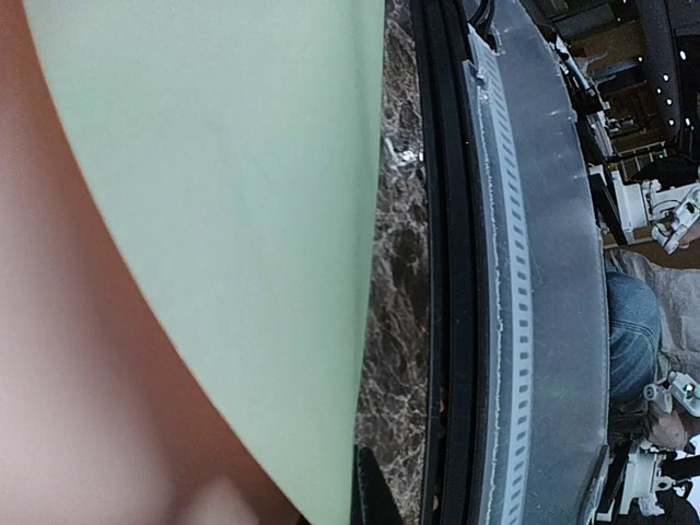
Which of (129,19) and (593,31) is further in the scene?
(593,31)

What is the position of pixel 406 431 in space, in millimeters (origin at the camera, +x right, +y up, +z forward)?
(27, -69, 143)

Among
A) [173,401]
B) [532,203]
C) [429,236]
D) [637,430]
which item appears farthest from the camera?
[637,430]

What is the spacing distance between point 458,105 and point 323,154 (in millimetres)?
158

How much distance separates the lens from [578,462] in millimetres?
326

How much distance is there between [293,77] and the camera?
104 mm

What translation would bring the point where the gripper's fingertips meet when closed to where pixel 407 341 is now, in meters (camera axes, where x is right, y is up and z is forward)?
(0.025, 0.022, 0.058)

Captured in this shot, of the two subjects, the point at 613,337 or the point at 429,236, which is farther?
the point at 613,337

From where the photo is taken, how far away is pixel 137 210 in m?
0.073

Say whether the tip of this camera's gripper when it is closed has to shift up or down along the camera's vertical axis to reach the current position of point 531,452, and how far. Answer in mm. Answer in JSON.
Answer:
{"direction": "down", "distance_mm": 82}

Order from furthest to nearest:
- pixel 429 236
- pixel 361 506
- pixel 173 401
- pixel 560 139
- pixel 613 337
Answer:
pixel 613 337, pixel 560 139, pixel 429 236, pixel 173 401, pixel 361 506

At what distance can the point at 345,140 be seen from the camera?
113mm

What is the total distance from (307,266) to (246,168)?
0.030m

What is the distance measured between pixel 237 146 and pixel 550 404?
29.7 cm

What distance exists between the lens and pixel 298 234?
9.8cm

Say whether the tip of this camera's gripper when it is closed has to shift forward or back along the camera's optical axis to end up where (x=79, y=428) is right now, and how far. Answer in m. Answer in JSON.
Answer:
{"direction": "back", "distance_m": 0.025}

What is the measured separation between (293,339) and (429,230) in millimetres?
102

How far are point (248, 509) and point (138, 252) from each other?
0.079 metres

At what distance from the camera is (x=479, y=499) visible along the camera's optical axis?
172 mm

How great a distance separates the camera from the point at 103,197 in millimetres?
68

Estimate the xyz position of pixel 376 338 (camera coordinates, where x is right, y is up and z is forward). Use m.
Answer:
(0.014, -0.028, 0.139)

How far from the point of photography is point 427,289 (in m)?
0.165

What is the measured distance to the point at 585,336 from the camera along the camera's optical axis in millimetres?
368

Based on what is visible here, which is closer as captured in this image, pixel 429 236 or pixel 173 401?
pixel 173 401

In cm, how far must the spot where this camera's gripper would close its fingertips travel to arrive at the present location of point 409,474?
6.5

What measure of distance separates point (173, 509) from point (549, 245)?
32.7cm

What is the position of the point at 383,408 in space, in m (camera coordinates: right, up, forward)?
(0.016, -0.055, 0.136)
